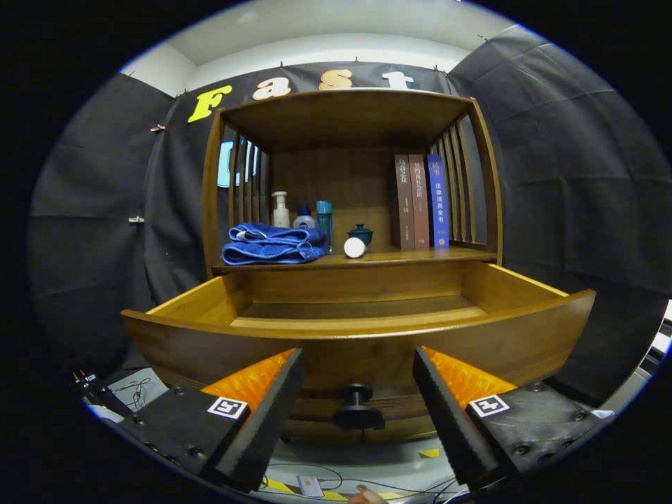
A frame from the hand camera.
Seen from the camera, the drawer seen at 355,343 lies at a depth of 136 mm.
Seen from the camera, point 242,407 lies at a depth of 63 mm.
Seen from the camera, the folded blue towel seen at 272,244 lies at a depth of 394 mm.
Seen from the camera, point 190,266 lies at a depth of 1102 mm.
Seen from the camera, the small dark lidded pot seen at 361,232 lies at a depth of 584 mm.
